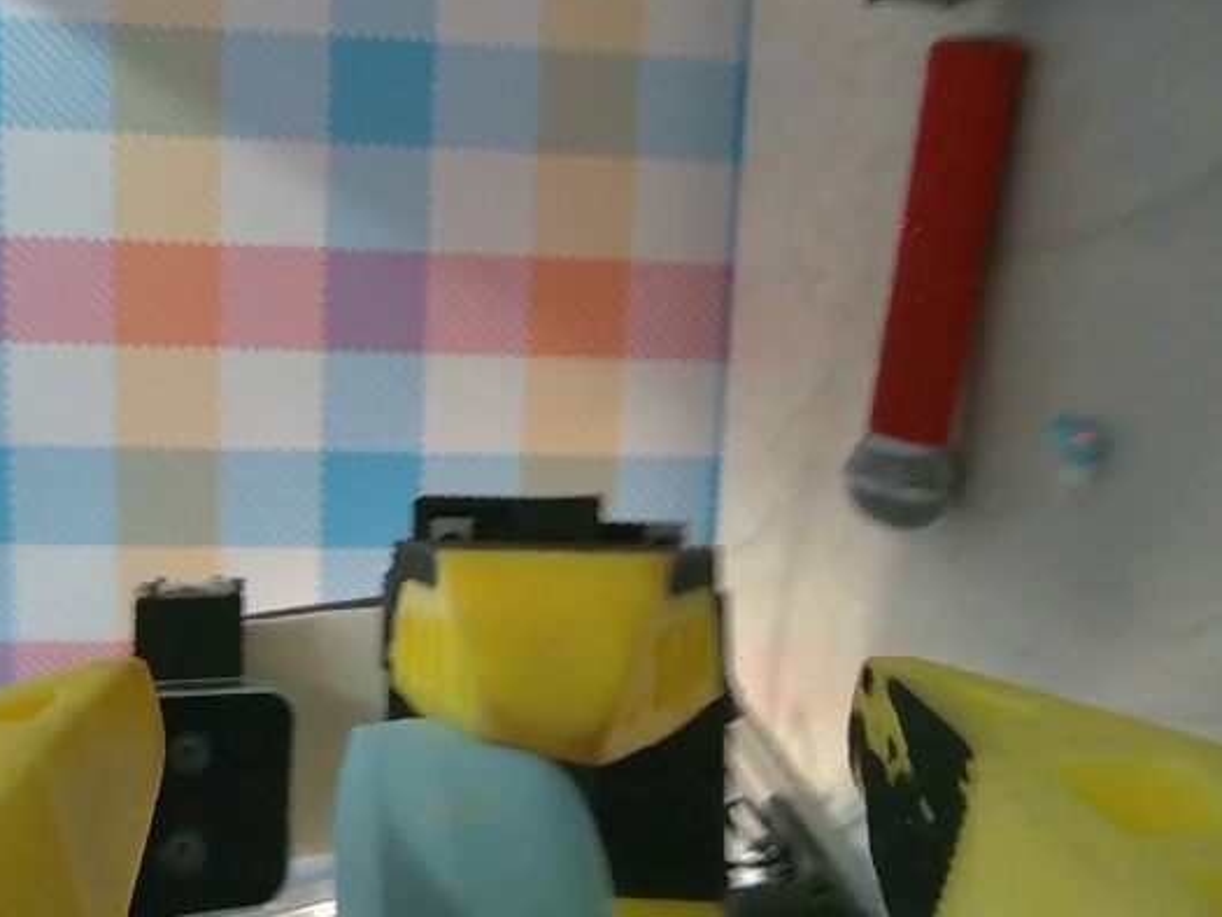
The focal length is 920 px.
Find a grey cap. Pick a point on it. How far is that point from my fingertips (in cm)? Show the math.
Where the fingertips would meet: pixel (504, 706), depth ≈ 9.3 cm
Grey cap: pixel (901, 475), depth ≈ 43.0 cm
Ahead = object depth - fingertip depth = 43.0 - 9.3 = 33.7 cm
Right of the fingertips ≈ 19.3 cm
Down from the fingertips ≈ 1.9 cm
Straight-line distance = sqrt(ahead^2 + right^2 + down^2) = sqrt(33.7^2 + 19.3^2 + 1.9^2) = 38.9 cm
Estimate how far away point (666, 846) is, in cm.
17.4
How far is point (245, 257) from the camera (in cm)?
77.0
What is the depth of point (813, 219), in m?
0.610
